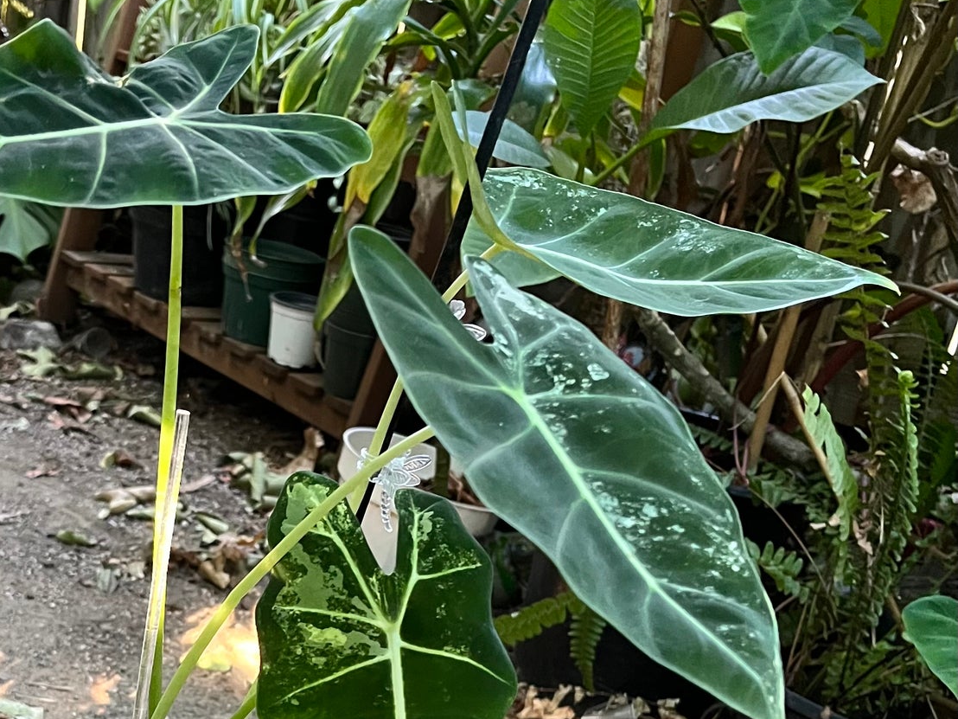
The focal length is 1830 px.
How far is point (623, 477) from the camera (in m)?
0.686
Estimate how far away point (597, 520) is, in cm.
66.3
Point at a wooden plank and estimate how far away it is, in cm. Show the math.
Position in the image: (211, 344)
Edges: (67, 266), (346, 424)
Span in pixels = sqrt((346 - 67)**2 + (424 - 266)**2) = 321 px
True span ~ 38.4 cm
Depth = focal length * true span / span in pixels = 1830 * 38.4 / 321 = 218.9 cm
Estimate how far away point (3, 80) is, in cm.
72.7
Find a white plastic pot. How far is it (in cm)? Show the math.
Position in the image: (373, 507)
Edges: (368, 429), (391, 571)
Span in pixels = sqrt((391 - 368)**2 + (571 - 429)**2) = 144 px
True span ~ 13.4 cm
Depth = focal length * true span / span in pixels = 1830 * 13.4 / 144 = 170.3 cm
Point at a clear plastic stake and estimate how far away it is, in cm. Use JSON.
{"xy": [138, 711], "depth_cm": 89.9}
